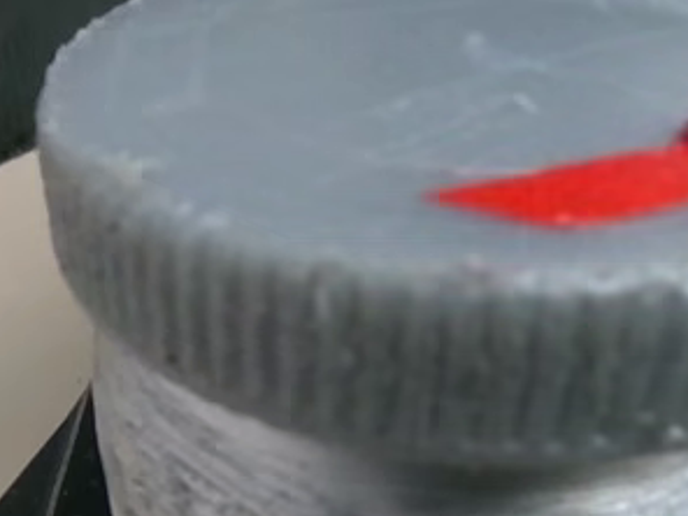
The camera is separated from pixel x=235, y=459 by five centimetres.
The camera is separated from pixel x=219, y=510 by five centimetres.
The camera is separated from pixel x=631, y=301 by five centimetres.
